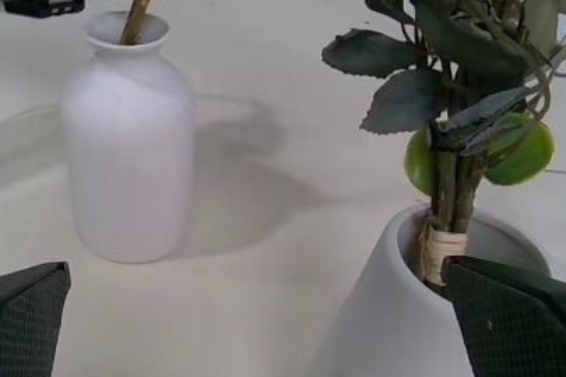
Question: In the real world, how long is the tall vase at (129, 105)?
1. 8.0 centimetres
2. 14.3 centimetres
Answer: 2

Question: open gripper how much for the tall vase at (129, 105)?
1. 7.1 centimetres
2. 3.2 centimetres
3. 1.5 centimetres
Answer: 1

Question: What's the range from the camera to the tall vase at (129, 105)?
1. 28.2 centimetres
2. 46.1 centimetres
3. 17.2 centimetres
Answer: 1

